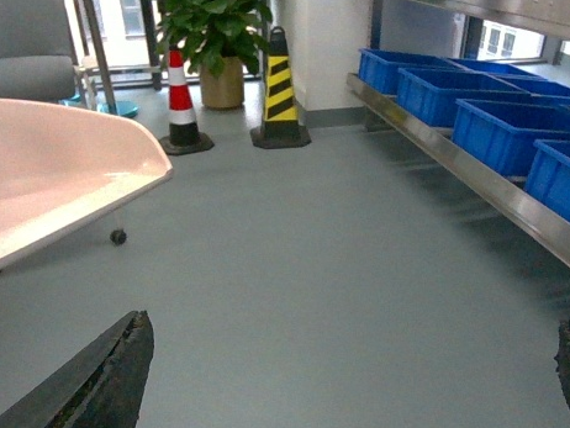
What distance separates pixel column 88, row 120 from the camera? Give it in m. Approximately 0.299 m.
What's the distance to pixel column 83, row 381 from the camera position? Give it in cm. Approximately 7.7 cm.
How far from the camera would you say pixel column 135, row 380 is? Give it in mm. Approximately 91 mm.
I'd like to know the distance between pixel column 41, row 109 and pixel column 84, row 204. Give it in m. Approximately 0.098 m.
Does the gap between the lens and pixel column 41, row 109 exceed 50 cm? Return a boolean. False
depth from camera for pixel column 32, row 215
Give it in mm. Approximately 268 mm.
